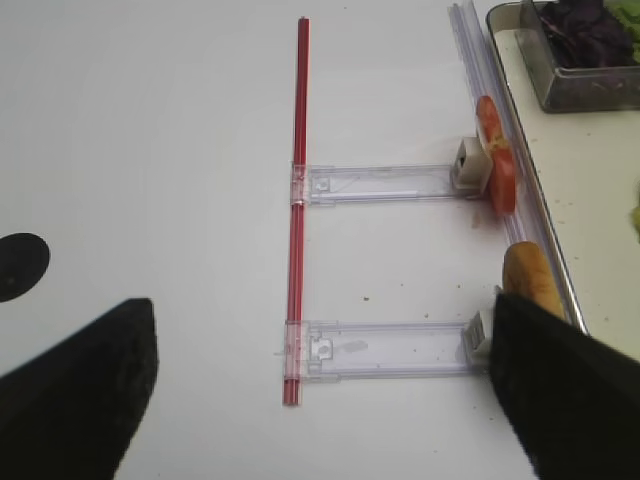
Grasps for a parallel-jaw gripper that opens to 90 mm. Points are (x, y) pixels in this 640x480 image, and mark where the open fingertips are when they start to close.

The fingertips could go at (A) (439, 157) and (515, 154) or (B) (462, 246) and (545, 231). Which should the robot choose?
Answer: A

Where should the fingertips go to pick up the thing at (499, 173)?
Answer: [[440, 167], [517, 159]]

